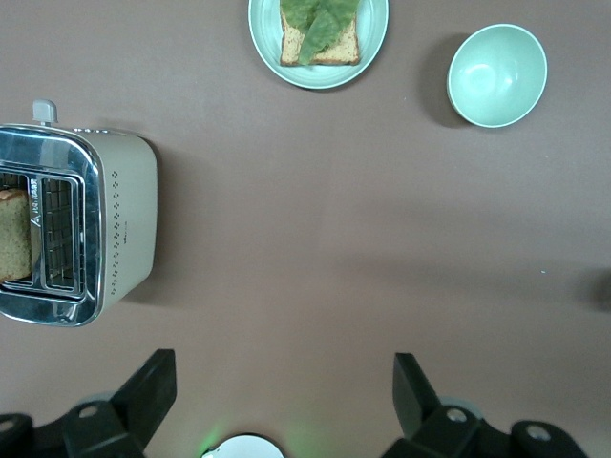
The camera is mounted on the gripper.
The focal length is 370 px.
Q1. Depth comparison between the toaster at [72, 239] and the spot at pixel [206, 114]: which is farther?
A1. The spot at pixel [206, 114] is more distant.

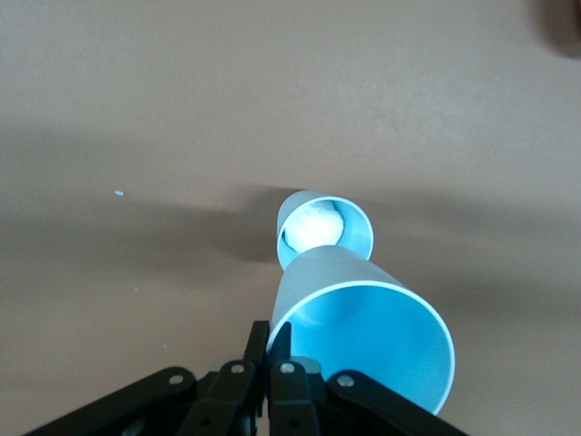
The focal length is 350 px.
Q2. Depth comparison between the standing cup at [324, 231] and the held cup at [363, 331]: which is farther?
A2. The standing cup is more distant.

